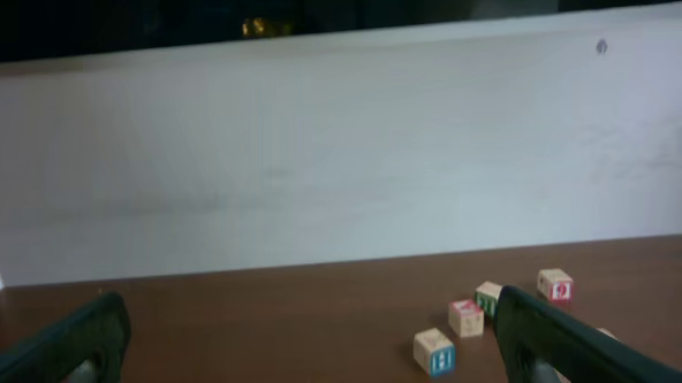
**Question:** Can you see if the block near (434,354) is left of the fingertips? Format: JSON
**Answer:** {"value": false}

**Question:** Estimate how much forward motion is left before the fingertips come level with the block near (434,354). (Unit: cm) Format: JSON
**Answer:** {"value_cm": 19.7}

